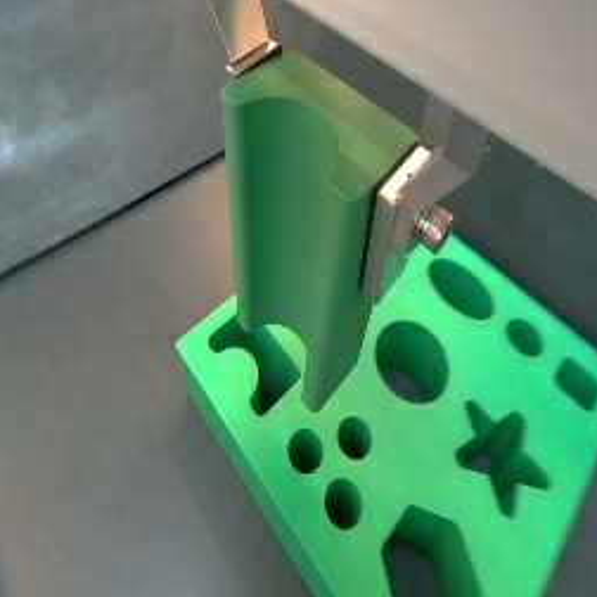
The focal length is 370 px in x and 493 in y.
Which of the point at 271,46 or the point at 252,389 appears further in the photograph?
the point at 252,389

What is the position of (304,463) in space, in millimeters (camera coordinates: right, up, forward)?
(4, -85, 255)

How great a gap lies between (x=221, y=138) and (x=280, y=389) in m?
0.279

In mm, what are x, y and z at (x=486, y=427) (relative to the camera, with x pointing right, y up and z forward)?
(127, -65, 250)

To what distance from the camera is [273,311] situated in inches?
7.39

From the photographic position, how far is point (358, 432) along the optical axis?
0.248m

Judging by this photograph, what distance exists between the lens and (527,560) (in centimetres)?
20.3

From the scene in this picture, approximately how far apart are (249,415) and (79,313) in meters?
0.197

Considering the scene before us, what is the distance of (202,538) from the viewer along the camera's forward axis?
0.246 m

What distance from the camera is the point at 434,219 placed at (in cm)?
11.0

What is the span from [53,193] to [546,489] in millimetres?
456

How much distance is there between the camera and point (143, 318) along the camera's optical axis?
1.091ft

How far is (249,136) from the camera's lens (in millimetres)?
134

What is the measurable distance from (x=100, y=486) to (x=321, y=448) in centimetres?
15.9

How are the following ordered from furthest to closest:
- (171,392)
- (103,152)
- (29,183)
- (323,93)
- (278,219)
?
1. (103,152)
2. (29,183)
3. (171,392)
4. (278,219)
5. (323,93)

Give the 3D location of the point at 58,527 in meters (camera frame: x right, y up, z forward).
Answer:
(-0.161, -0.115, 0.244)

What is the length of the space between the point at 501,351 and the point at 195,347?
223 mm

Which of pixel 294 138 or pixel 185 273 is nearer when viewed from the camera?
pixel 294 138

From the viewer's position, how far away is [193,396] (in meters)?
0.289

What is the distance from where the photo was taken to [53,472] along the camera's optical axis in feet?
0.856

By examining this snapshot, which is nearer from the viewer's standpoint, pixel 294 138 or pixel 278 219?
pixel 294 138

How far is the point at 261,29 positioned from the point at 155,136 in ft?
1.067

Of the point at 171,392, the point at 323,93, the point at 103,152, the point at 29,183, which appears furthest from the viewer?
the point at 103,152
